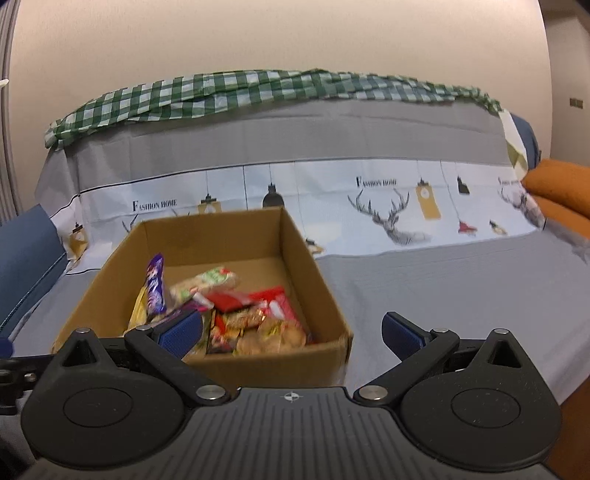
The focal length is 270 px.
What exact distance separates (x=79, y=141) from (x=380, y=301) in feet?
2.828

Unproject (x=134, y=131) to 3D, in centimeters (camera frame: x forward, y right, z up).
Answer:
(61.1, -43.0, 31.6)

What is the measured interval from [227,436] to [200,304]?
338 millimetres

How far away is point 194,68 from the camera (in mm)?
702

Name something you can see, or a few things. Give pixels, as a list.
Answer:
- orange cushion (556, 191)

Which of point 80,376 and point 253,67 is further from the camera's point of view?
point 253,67

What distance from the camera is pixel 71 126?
530mm

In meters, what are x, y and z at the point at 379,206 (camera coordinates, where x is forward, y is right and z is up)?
(0.730, 0.239, 0.114)

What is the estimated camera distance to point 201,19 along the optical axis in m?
0.639

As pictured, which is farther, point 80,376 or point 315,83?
point 315,83

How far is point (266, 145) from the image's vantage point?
0.691 metres

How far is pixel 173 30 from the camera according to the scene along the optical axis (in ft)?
2.081

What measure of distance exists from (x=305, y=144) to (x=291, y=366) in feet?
2.060

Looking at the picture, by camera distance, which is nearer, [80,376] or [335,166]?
[80,376]

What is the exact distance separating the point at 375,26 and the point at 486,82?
1.984 ft

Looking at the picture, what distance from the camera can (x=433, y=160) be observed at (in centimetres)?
77.4

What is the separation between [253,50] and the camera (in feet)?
2.348

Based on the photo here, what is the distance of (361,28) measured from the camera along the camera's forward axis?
0.734 meters
